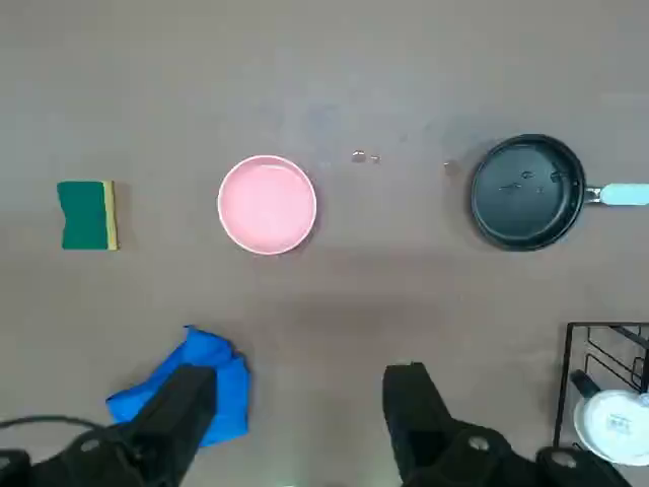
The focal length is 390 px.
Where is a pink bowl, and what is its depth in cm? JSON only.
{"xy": [267, 204], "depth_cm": 56.8}
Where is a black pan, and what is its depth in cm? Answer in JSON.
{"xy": [526, 194], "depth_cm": 57.3}
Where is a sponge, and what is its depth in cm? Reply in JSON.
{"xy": [89, 215], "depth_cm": 57.4}
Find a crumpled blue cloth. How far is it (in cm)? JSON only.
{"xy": [232, 399], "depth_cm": 59.9}
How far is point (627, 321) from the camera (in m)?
0.607
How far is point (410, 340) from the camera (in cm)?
62.1
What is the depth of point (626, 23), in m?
0.531
